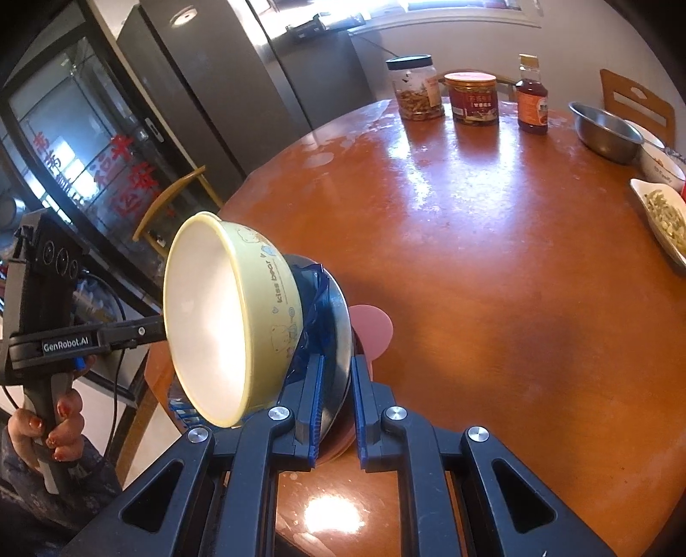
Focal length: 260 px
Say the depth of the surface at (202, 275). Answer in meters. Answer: 0.154 meters.
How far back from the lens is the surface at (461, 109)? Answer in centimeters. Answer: 35.9 centimeters.
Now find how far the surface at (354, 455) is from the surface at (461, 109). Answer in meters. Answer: 0.537 meters.
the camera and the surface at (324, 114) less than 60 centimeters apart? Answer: No.
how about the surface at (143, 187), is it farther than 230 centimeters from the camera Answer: No.
